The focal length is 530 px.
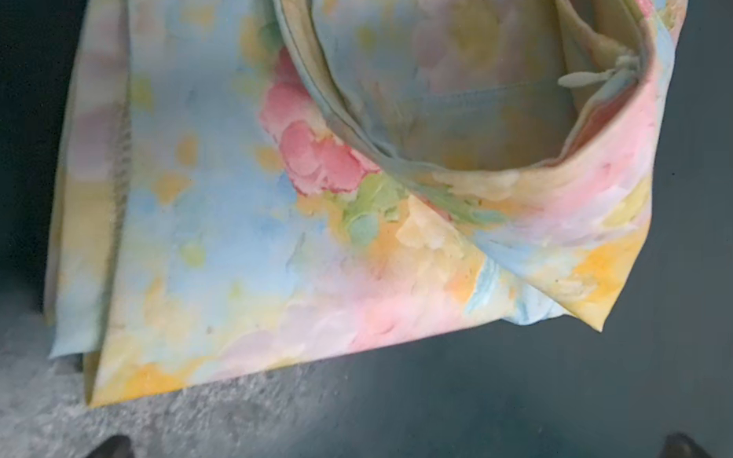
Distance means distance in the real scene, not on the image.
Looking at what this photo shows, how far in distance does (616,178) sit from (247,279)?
0.338 ft

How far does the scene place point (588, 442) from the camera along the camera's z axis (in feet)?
1.003

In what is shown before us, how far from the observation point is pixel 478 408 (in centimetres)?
23.9

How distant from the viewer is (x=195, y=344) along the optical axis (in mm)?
145

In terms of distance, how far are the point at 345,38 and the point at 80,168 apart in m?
0.074

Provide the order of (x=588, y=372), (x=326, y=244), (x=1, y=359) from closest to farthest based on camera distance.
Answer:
(x=1, y=359) < (x=326, y=244) < (x=588, y=372)

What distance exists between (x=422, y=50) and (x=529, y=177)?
0.184 feet

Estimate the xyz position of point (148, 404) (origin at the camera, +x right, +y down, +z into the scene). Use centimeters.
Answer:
(-5.9, 4.4, 15.3)

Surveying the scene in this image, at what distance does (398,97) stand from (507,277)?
0.078 metres

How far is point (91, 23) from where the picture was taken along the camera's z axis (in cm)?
12.2

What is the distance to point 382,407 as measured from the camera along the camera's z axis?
204mm

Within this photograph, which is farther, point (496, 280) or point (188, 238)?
point (496, 280)

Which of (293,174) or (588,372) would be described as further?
(588,372)

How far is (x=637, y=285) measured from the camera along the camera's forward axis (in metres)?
0.309

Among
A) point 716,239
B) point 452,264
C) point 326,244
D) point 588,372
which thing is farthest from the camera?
point 716,239

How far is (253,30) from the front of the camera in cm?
14.0

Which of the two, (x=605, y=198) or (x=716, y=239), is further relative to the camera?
(x=716, y=239)

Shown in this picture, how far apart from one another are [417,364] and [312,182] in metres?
0.091

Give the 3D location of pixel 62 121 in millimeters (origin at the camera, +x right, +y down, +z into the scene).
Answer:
(-71, -24, 127)

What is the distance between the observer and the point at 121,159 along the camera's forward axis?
0.131 meters

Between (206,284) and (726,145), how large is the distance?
0.367 metres

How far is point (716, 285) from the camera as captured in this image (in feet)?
1.253

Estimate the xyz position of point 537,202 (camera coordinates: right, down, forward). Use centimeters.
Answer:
(4.5, -0.7, 13.4)
